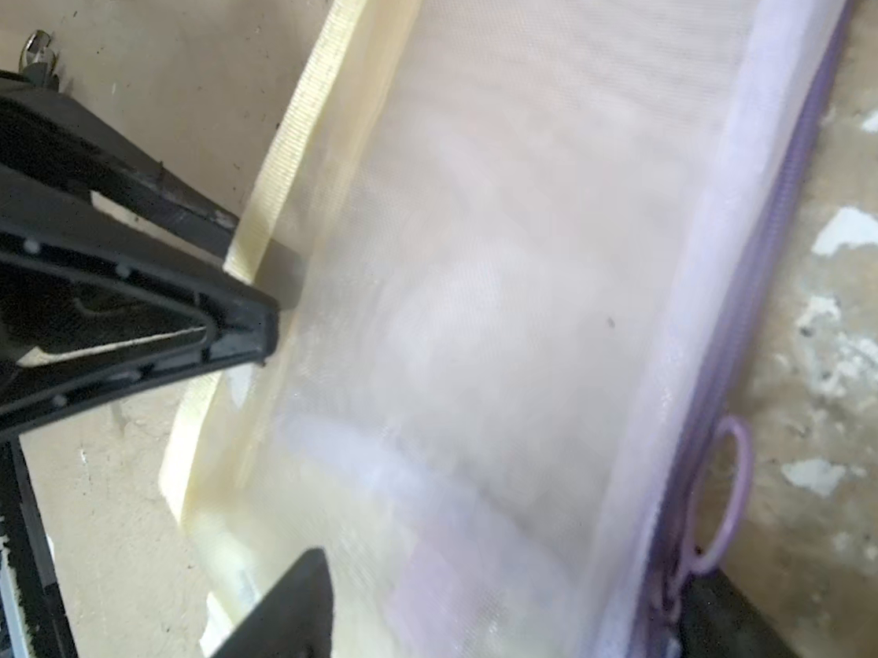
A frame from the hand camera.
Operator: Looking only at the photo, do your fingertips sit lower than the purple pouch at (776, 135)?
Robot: yes
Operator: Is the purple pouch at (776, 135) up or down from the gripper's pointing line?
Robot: up
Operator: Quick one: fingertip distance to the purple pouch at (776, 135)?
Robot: ~9.3 cm
